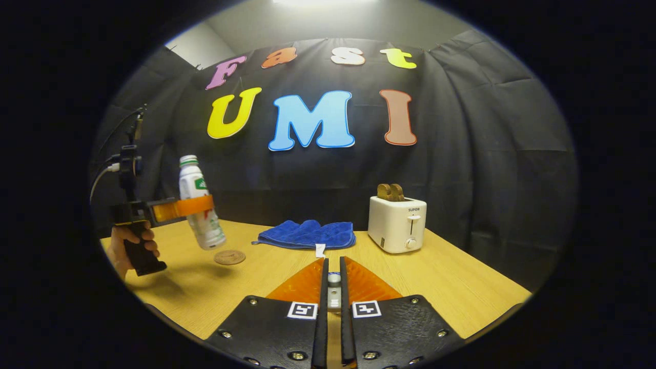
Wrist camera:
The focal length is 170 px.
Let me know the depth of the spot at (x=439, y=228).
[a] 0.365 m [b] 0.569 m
b
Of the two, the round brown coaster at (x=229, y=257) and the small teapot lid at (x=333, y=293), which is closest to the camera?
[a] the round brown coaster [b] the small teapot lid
b
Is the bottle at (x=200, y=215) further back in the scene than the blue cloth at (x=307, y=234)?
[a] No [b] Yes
a
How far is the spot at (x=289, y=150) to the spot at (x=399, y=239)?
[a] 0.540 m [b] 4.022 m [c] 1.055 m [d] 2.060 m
a
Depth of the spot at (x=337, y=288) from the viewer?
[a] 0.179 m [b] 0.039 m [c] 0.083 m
c
